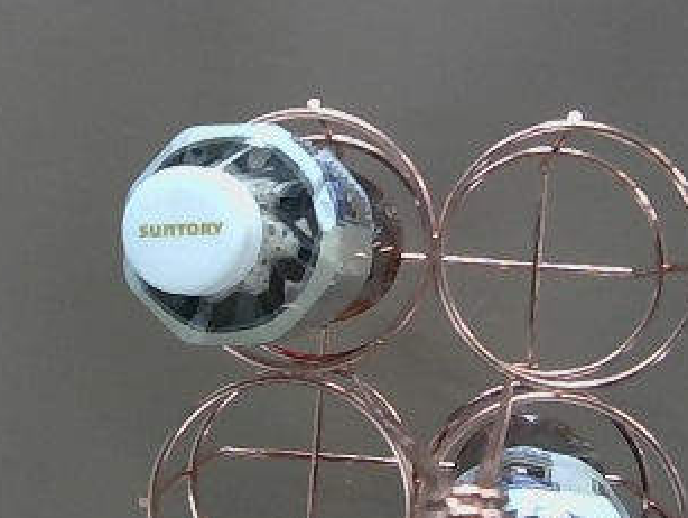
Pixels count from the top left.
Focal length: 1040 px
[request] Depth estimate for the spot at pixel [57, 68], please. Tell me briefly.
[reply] About 52.6 centimetres from the camera.
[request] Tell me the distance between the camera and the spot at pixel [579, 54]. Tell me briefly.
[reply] Looks like 52.0 centimetres.
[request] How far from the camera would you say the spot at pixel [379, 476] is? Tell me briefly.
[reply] 51.5 centimetres or so.
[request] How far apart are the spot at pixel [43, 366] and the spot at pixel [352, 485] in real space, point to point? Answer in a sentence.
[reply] The distance is about 16.4 centimetres.
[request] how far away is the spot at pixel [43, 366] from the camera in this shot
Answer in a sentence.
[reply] It's 52.0 centimetres away.
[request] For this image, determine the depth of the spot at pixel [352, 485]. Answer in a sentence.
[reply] Its depth is about 51.4 centimetres.
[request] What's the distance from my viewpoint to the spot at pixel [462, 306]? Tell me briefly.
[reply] Around 51.7 centimetres.
